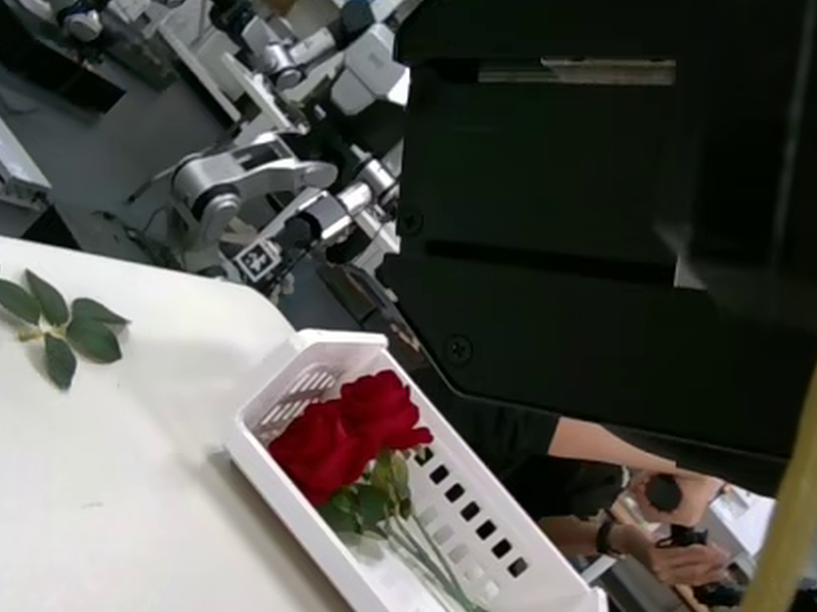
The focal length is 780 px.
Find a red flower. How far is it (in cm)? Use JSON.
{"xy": [382, 412], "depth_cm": 69.5}
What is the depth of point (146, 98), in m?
4.87
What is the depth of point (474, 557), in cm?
81.0
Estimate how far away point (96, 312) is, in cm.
62.1
